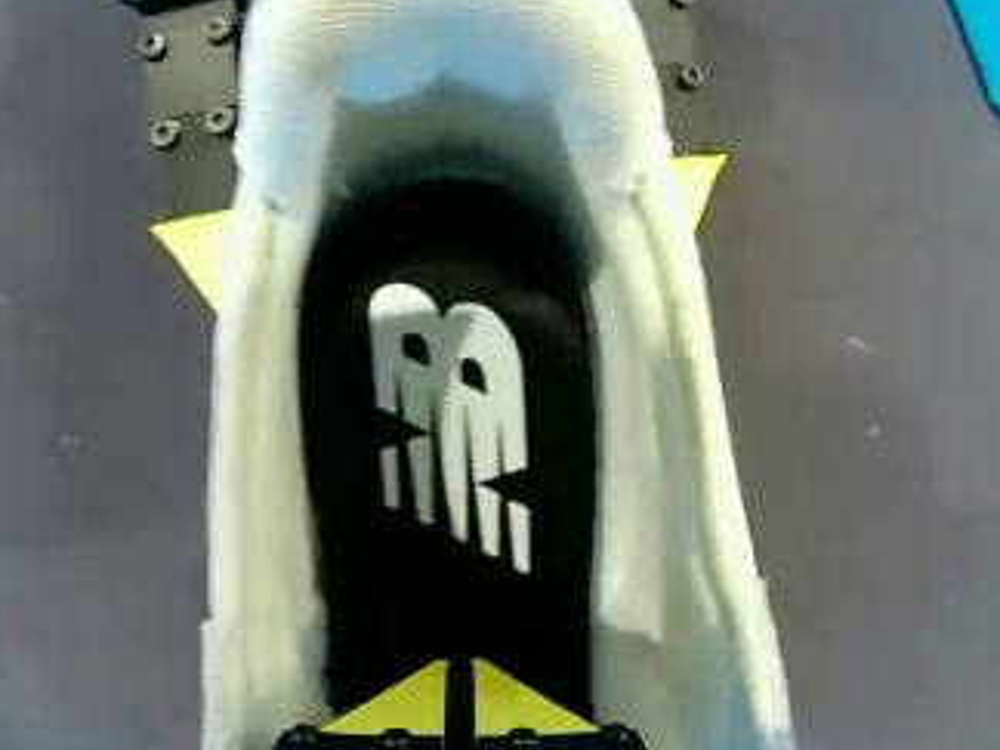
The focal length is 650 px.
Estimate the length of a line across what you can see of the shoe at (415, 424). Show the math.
Actual size: about 7.1 cm
Endpoints: (213, 419), (728, 432)
Size in the image = sqrt((728 - 213)^2 + (432 - 419)^2) = 515 px
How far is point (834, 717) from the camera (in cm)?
17.4
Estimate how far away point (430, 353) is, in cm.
12.8
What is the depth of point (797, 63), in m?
0.169
